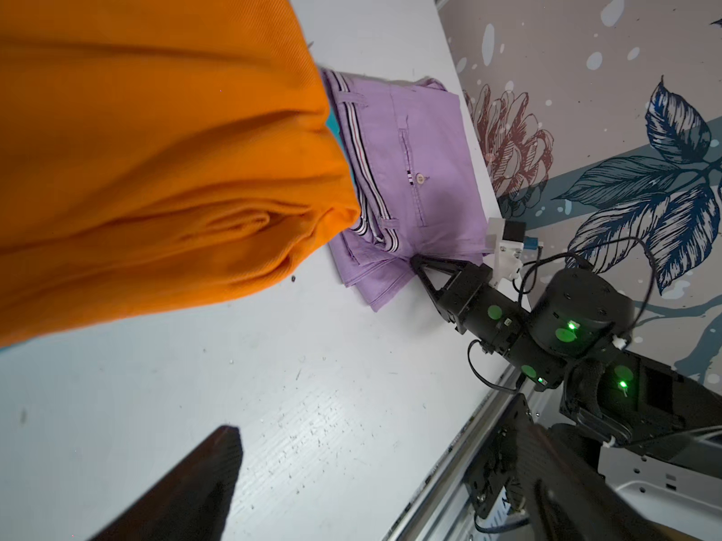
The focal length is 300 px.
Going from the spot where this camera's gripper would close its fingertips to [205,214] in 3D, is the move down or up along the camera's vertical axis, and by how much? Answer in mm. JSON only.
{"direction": "up", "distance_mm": 78}

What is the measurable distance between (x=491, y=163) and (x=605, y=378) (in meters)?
0.51

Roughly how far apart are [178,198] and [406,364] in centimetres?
32.4

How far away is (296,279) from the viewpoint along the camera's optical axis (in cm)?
33.5

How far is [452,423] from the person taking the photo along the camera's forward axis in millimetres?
440

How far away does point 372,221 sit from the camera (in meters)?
0.37

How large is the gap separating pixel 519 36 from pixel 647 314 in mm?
554

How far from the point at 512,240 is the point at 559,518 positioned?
1.056ft

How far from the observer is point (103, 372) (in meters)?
0.24

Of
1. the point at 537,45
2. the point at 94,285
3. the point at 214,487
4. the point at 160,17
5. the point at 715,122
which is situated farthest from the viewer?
the point at 537,45

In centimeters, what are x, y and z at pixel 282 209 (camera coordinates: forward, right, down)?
(19.7, -4.9, -3.6)

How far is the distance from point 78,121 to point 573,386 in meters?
0.40

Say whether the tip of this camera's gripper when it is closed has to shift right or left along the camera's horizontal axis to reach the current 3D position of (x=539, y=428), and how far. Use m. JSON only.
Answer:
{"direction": "right", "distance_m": 0.046}

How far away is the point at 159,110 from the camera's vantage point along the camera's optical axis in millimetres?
170

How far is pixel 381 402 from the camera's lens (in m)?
0.38

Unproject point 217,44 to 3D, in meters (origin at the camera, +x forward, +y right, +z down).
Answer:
(0.187, -0.086, -0.128)

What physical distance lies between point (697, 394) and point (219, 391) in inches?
16.72

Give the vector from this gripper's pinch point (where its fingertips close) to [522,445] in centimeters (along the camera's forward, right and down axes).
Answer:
(-0.3, 4.4, 0.3)

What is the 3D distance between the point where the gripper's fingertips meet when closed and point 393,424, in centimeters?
31.5

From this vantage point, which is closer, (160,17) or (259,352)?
(160,17)

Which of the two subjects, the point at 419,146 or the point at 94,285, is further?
the point at 419,146

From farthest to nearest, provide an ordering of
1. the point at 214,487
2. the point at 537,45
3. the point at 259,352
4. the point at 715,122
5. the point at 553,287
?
the point at 537,45 > the point at 715,122 > the point at 259,352 > the point at 553,287 > the point at 214,487

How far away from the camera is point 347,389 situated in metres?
0.35

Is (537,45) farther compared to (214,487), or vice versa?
(537,45)

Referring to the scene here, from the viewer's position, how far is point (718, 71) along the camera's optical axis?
15.29 inches

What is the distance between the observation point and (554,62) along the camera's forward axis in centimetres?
52.1

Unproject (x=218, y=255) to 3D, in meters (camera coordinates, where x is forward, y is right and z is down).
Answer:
(0.181, -0.081, -0.008)
